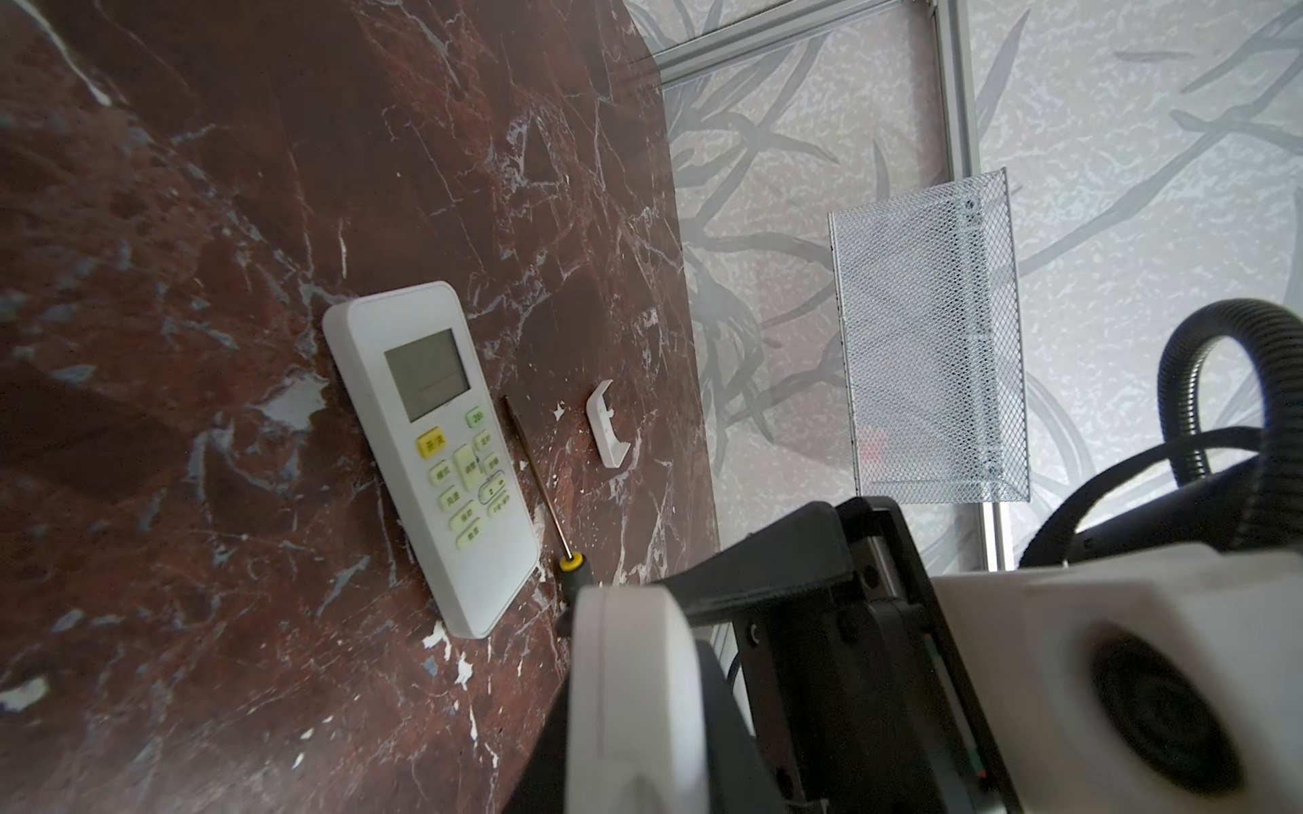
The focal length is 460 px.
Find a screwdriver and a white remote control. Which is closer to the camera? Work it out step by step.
Screwdriver: pixel (577, 564), depth ≈ 26.6 cm
White remote control: pixel (395, 334), depth ≈ 16.2 cm
Comparison: 16.2 < 26.6
Answer: white remote control
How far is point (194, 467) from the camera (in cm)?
11.9
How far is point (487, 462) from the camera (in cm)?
19.9
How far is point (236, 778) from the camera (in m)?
0.120
